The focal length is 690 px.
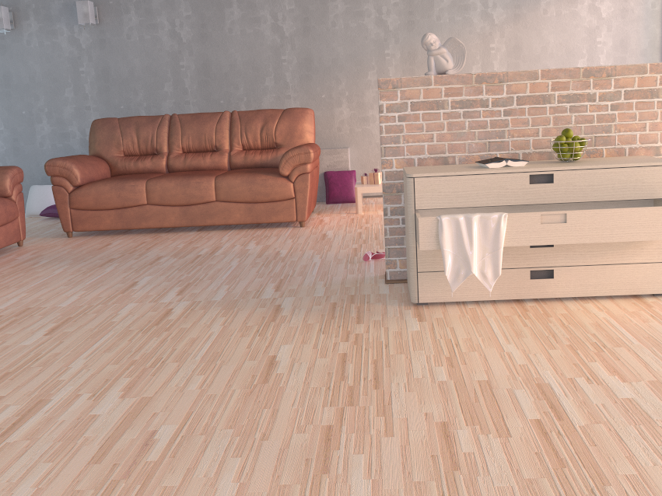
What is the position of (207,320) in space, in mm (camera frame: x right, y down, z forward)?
(-561, 329, 3151)

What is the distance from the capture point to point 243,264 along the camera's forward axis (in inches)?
169

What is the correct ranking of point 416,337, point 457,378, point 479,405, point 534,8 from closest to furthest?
point 479,405 → point 457,378 → point 416,337 → point 534,8

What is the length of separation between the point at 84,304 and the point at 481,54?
4842mm

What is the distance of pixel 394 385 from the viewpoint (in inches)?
90.3

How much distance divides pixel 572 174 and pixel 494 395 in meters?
1.27

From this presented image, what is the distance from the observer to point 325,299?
11.1 ft

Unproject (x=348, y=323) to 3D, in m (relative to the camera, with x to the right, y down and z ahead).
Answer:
(0.08, 0.32, 2.99)

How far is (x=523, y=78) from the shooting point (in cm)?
337

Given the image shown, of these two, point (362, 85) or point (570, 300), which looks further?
point (362, 85)

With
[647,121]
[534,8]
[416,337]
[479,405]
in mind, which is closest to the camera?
[479,405]

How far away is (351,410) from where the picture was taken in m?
2.12

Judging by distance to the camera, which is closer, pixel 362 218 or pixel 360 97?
pixel 362 218

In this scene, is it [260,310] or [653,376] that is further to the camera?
[260,310]

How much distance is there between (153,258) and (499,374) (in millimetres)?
2927

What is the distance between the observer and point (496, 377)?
90.8 inches

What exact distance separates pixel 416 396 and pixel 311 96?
17.3 ft

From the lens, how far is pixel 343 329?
9.55ft

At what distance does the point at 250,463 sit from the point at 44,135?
638 cm

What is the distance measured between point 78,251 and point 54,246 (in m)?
0.38

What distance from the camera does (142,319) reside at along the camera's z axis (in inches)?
127

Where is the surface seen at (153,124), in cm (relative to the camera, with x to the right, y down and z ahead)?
(-160, -112, 623)

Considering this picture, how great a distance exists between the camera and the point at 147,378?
249 cm
